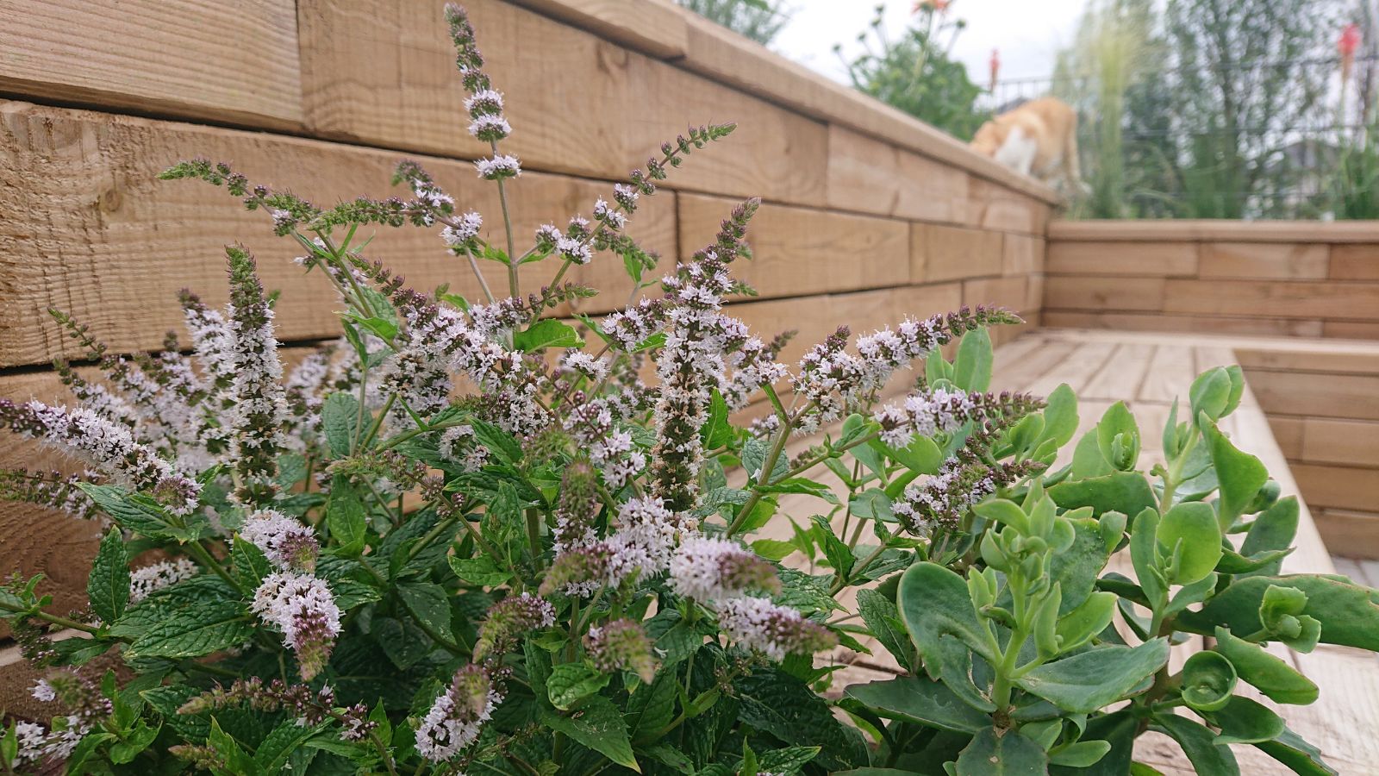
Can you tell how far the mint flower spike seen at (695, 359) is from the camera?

approx. 0.277 m

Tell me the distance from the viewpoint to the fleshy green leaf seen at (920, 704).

approx. 0.297 m

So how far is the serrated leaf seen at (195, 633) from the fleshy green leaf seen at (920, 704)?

approx. 0.209 m

